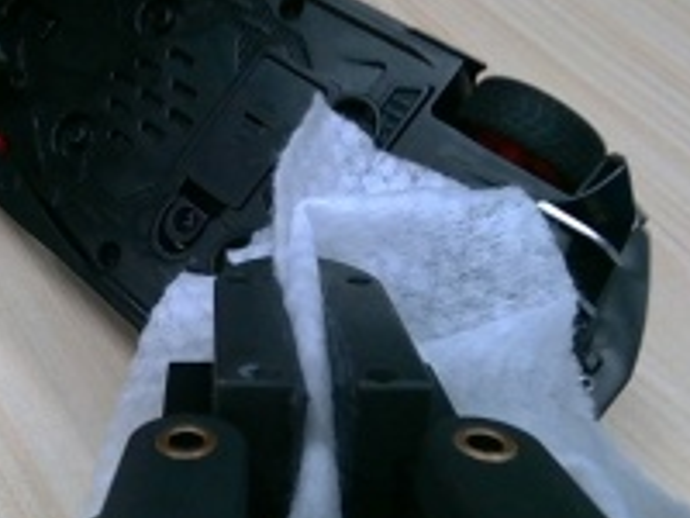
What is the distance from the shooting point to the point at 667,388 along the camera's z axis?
0.546ft

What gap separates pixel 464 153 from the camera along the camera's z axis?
0.374ft

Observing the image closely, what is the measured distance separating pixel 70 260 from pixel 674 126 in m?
0.17

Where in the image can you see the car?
(143, 77)

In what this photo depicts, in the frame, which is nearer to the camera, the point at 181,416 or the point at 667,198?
the point at 181,416

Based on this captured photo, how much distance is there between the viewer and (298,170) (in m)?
0.11

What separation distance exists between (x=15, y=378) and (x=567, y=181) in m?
0.10

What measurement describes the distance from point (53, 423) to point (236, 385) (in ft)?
0.24

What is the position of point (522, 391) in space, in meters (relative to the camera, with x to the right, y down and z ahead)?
(0.022, 0.017, 0.100)

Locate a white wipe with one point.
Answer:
[453,267]

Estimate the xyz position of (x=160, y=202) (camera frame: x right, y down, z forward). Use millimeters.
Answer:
(-35, -11, 139)

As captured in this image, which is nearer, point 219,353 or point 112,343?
point 219,353

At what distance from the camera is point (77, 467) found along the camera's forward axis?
12.6 cm

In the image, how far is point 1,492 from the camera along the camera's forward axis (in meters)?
0.12

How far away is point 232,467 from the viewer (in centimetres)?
6.3

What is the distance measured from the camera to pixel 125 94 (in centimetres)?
14.3

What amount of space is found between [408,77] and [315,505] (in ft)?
0.25

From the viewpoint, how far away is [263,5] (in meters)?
0.14

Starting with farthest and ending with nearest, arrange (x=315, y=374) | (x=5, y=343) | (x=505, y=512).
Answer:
(x=5, y=343) → (x=315, y=374) → (x=505, y=512)
